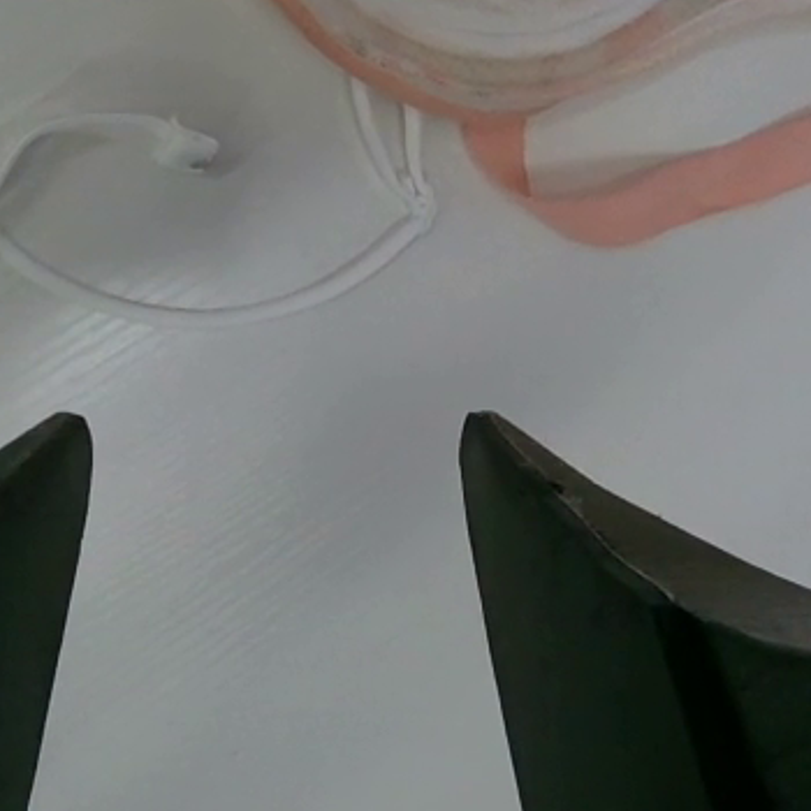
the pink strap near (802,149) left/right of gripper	Right.
